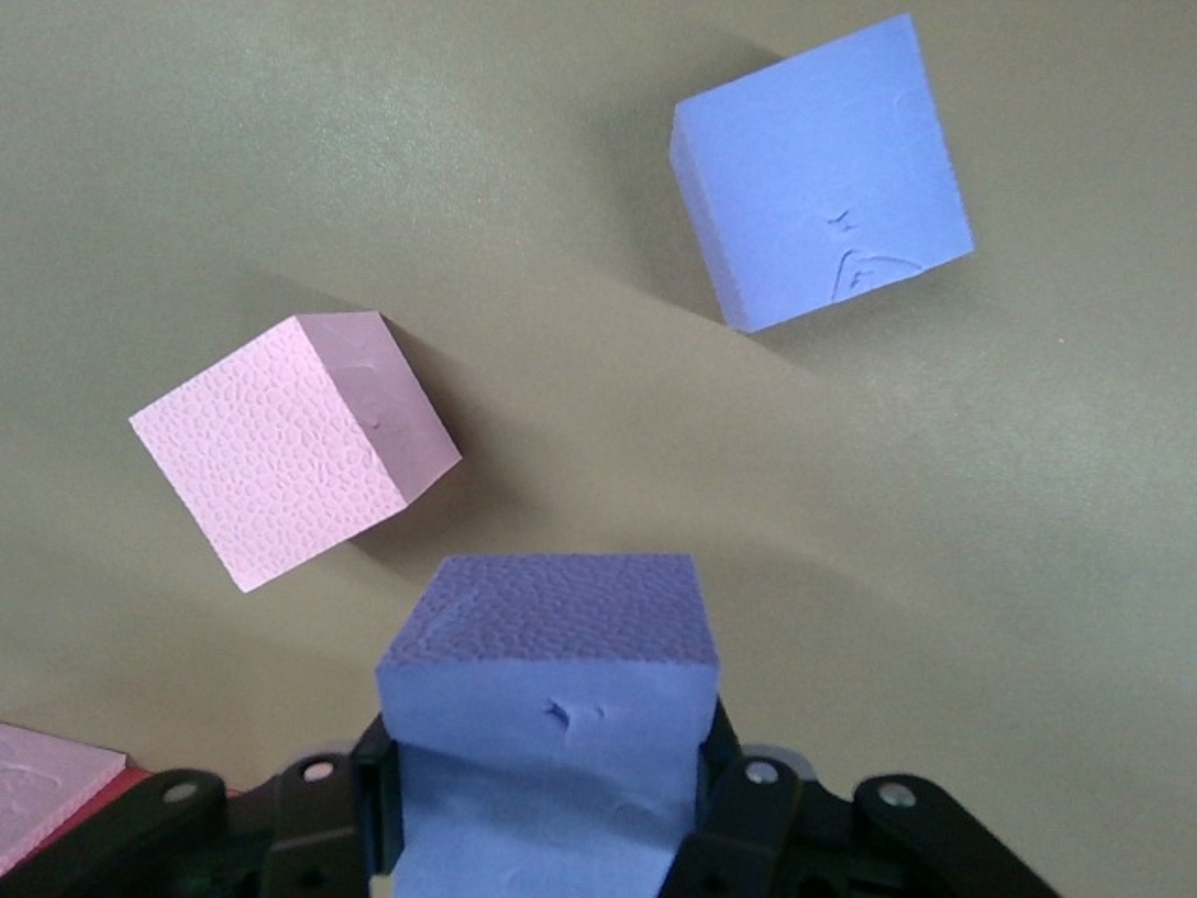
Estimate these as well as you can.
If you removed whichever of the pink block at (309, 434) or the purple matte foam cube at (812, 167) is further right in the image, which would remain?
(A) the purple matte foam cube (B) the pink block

B

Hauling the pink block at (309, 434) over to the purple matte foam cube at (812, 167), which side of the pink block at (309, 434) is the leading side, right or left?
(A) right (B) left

A

